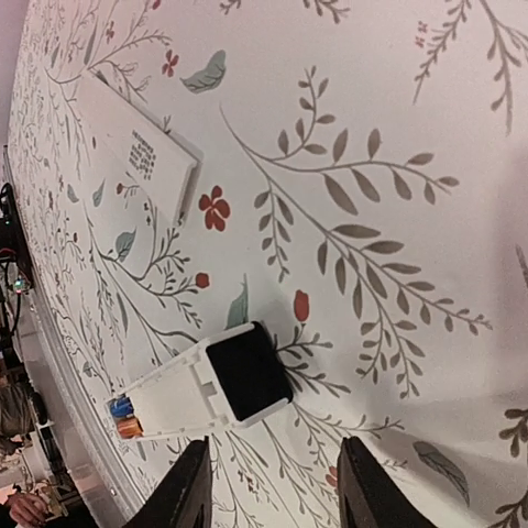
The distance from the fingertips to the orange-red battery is 11.8 cm.
